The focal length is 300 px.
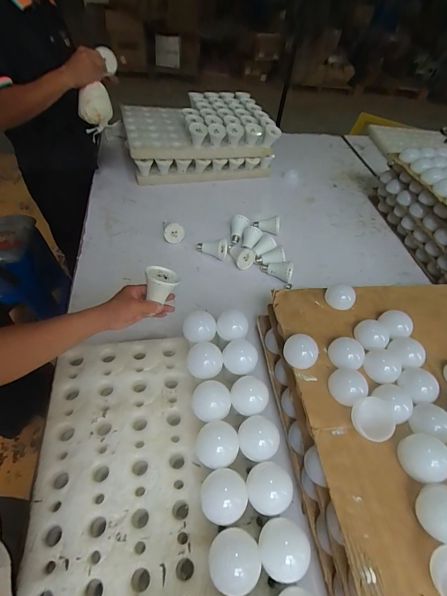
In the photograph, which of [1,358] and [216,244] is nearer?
[1,358]

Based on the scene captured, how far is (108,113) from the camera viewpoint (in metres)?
0.872

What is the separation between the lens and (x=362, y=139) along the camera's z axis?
1842 mm

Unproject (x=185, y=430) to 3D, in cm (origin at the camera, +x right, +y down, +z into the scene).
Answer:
(-7.0, 24.3, 55.4)

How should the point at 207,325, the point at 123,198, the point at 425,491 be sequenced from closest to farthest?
1. the point at 425,491
2. the point at 207,325
3. the point at 123,198

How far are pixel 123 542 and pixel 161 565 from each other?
0.065 meters

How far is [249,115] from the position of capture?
122.2 cm

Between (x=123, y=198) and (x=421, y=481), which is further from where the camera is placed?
(x=123, y=198)

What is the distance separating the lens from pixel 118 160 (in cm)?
132.8

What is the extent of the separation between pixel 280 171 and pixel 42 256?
3.456 feet

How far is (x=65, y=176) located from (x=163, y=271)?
685mm

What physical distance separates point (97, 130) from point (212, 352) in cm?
76.9

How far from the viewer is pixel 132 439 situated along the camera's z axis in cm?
52.5

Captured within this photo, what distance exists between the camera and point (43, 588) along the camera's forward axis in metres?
0.400

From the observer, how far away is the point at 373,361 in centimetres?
57.6

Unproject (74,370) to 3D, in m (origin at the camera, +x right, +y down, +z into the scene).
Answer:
(-0.289, 0.142, 0.588)

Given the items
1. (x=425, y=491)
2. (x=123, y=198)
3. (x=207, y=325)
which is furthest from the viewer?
(x=123, y=198)

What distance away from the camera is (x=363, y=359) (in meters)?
0.571

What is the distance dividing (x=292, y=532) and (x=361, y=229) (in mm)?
1040

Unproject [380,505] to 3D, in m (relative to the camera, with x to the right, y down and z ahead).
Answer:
(0.226, 0.299, 0.435)

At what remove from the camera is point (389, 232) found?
1.171m

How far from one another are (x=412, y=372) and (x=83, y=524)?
0.601 m

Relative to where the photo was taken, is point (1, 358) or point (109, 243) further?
point (109, 243)
